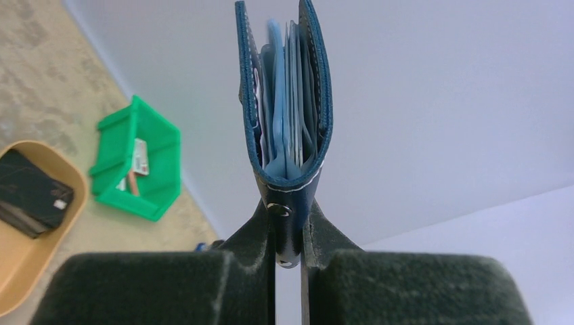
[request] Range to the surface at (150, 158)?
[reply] 56.7 cm
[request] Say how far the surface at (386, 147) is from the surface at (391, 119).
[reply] 6.6 cm
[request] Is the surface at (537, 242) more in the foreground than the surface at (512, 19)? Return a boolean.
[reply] False
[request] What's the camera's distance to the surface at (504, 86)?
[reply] 57.4 cm
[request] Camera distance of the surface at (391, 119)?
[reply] 60.7 cm
